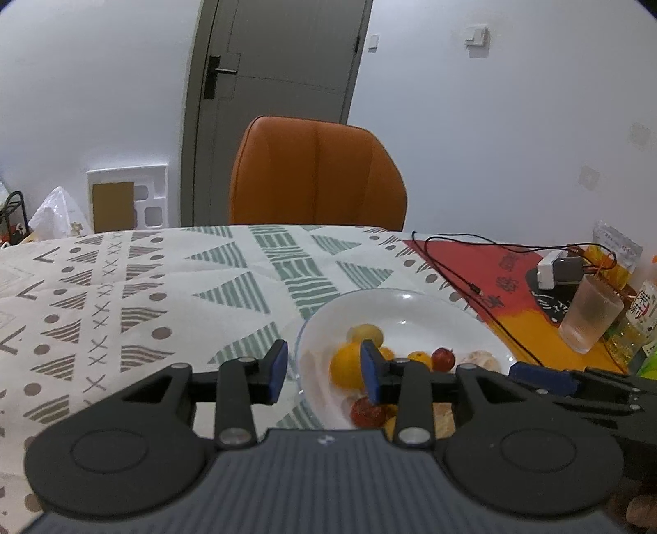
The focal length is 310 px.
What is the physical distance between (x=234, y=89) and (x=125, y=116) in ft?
1.922

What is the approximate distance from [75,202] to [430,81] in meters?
1.836

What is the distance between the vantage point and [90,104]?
3.282 feet

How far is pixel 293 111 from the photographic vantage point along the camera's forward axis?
1486 mm

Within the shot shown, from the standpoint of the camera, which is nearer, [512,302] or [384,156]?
[512,302]

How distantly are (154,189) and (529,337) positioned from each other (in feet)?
5.461

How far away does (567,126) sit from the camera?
55.8 centimetres

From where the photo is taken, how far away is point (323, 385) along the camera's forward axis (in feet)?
0.702

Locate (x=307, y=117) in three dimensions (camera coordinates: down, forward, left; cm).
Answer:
(-86.6, 153.2, 9.9)

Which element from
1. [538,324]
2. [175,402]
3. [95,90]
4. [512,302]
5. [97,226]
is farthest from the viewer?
[97,226]

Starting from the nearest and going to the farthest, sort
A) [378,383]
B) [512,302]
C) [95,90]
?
[378,383] < [512,302] < [95,90]

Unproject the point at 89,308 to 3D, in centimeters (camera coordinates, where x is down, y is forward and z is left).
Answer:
(3.5, 24.1, 24.0)

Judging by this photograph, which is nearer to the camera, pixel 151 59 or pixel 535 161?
pixel 535 161

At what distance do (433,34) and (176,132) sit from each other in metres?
1.293

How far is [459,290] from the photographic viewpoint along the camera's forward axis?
42.7 centimetres

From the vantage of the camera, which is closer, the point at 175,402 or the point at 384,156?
the point at 175,402

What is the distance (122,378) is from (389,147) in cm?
139.5

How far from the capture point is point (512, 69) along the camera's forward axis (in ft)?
2.177

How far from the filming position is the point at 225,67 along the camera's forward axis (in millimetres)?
1212

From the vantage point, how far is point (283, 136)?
0.659 m

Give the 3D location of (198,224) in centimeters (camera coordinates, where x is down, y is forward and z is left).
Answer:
(-28.2, 160.5, 71.2)

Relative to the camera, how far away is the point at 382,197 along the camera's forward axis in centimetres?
79.1

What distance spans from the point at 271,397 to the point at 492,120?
3.438 feet
